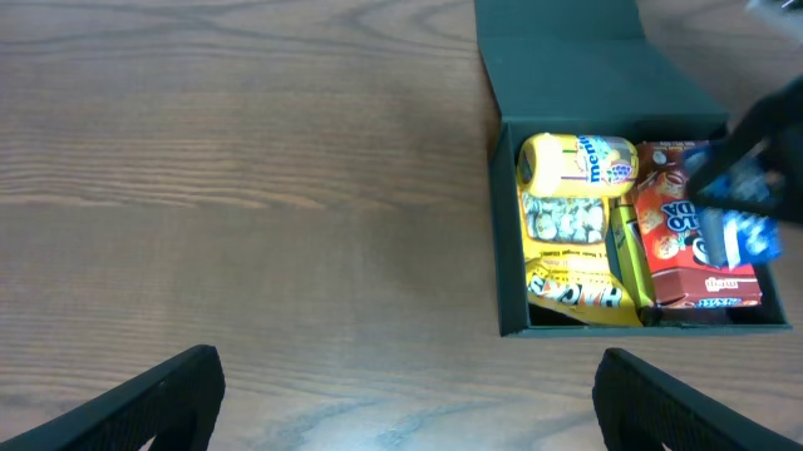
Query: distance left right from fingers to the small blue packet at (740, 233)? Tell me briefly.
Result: 22.0 centimetres to the right, roughly.
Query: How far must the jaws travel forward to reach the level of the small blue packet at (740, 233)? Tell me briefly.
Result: That'd be 16.4 centimetres.
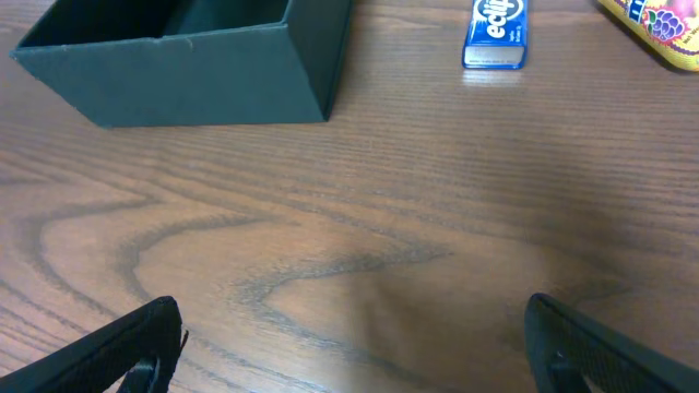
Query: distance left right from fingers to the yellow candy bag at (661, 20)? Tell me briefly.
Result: 17.9 centimetres to the right, roughly.
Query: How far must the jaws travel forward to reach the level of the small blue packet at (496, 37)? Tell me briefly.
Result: That'd be 17.4 centimetres.
